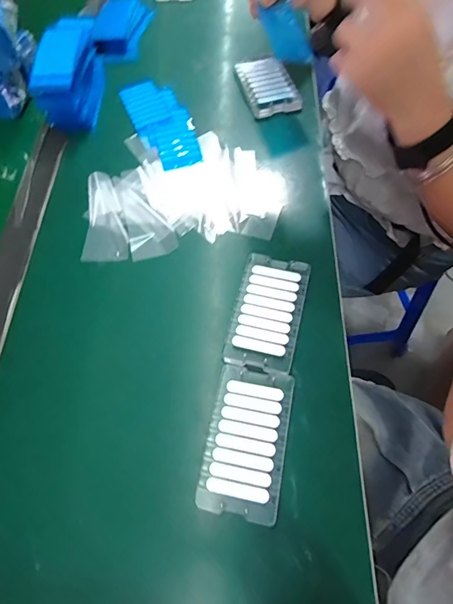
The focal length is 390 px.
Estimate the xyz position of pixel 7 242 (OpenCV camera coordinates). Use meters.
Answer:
(-0.258, -0.070, 0.461)

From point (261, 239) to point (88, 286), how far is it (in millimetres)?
202

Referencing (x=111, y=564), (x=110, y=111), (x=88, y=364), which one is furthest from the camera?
(x=110, y=111)

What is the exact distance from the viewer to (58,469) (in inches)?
14.65

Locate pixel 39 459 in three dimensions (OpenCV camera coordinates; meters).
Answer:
(-0.176, 0.148, 0.368)

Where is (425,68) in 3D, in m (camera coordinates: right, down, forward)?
(0.192, -0.224, 0.376)

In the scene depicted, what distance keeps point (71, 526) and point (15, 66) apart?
567 mm

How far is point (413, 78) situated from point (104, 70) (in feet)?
1.491

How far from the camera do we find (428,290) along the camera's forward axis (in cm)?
81.8

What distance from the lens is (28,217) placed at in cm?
47.4

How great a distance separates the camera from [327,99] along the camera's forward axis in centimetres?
59.6

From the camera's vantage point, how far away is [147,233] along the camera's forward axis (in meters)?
0.454

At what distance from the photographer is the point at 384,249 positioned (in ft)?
2.122

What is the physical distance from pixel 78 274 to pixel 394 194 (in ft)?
1.435

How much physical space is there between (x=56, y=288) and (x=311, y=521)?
0.342 metres

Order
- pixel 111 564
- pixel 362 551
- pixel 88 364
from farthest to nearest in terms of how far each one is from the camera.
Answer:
pixel 88 364, pixel 111 564, pixel 362 551

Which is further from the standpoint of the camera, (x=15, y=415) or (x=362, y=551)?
(x=15, y=415)

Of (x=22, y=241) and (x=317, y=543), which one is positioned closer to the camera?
(x=317, y=543)

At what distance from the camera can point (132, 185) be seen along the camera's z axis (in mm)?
489

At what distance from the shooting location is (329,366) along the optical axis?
0.371m

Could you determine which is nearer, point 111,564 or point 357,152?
point 111,564

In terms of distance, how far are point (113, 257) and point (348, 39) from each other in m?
0.324

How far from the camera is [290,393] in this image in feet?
1.169
